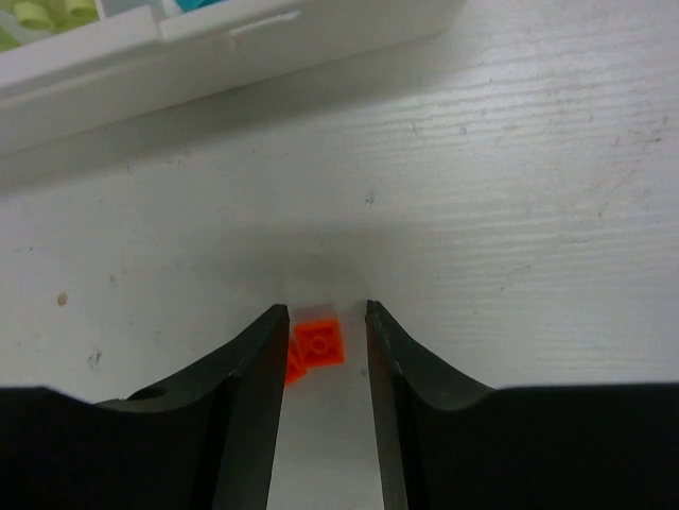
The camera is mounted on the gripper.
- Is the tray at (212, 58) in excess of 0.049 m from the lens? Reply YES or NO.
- YES
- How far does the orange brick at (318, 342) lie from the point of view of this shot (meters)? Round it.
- about 0.15 m
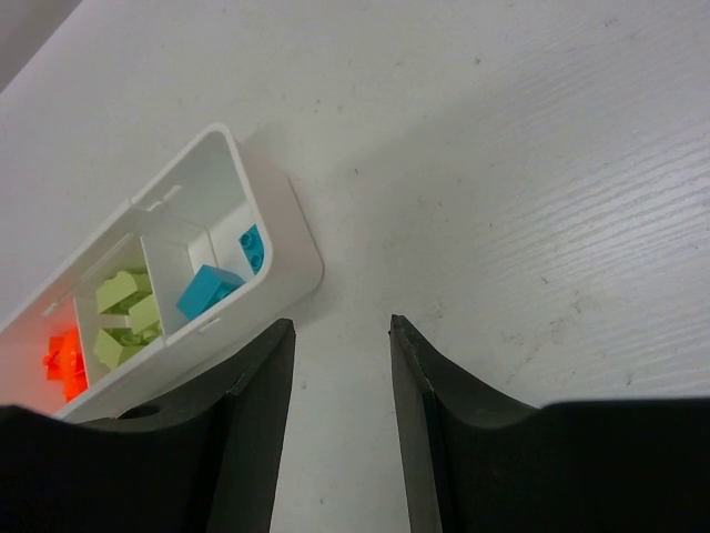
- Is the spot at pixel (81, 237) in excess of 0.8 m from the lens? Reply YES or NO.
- NO
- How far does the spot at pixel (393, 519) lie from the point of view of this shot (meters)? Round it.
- about 0.22 m
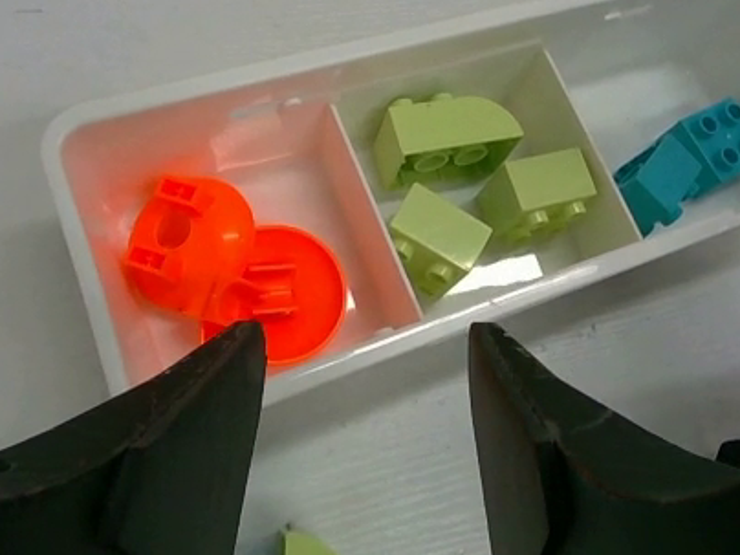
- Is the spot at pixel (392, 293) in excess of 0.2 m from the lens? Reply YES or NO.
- YES
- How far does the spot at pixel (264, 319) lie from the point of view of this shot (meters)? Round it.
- about 0.23 m
